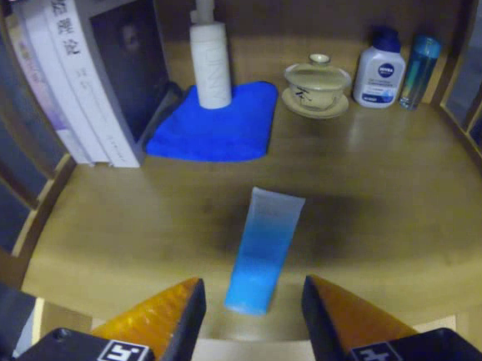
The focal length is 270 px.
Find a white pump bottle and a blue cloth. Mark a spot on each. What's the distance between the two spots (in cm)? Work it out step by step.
White pump bottle: at (206, 31), depth: about 25.5 cm
Blue cloth: at (203, 135), depth: about 28.3 cm
Difference in the image plane: about 13.5 cm
Depth difference = 28.3 - 25.5 = 2.8 cm
Total distance = sqrt(difference in the image plane^2 + depth difference^2) = sqrt(13.5^2 + 2.8^2) = 13.8 cm
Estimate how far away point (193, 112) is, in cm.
31.9
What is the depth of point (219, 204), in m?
0.242
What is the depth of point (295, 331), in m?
0.158
